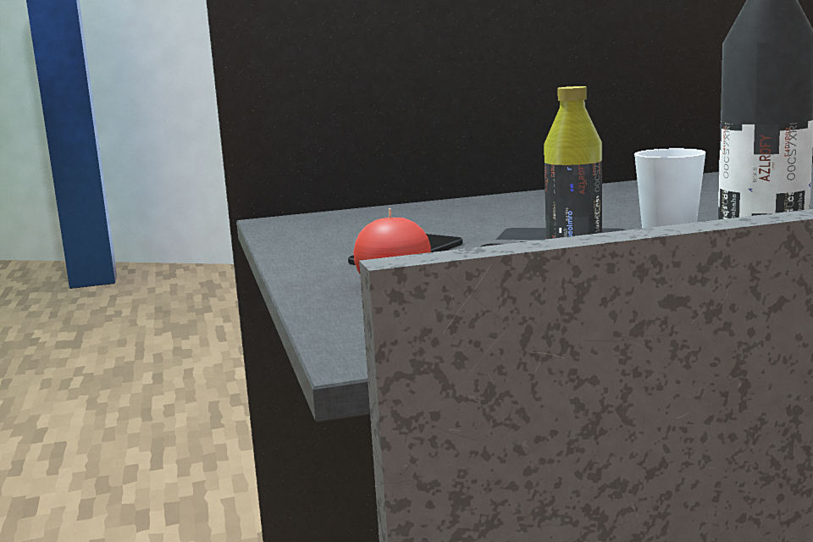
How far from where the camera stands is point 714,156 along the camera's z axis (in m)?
1.607

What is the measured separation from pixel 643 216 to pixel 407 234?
289 mm

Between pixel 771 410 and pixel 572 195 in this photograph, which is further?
pixel 572 195

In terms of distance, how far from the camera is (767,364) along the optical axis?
0.446 m

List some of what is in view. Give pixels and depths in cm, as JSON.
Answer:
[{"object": "cup", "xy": [669, 185], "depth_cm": 101.2}]

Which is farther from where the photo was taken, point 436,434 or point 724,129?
point 724,129

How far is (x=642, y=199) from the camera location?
3.419 feet

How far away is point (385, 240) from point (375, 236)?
0.012 m

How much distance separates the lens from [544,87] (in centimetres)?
150.2

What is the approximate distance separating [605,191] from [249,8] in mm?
621

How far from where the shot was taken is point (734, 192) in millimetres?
931

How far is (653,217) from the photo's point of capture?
103.3cm

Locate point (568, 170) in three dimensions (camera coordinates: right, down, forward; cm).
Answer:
(17.2, -10.6, 98.0)

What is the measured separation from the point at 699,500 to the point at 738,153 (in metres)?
0.551

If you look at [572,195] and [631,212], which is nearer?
[572,195]

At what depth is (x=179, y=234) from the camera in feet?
14.548

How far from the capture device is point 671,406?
0.437 m

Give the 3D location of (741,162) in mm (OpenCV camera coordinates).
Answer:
(332, -108, 918)
